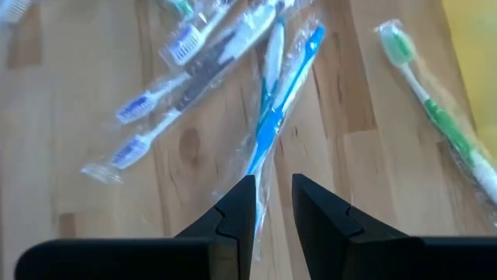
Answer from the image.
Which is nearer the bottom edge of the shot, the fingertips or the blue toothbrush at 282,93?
The fingertips are closer to the bottom edge than the blue toothbrush at 282,93.
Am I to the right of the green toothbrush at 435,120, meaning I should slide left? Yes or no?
no
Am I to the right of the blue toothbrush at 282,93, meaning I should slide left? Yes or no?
no
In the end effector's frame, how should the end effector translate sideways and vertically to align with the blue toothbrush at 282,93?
Go 0.012 metres right and 0.021 metres up.
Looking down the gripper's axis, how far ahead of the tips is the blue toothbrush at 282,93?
Still 0.099 metres.
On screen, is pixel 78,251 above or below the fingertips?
Pixel 78,251 appears below the fingertips in the image.
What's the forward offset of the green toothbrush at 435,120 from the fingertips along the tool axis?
Around 0.093 metres to go.
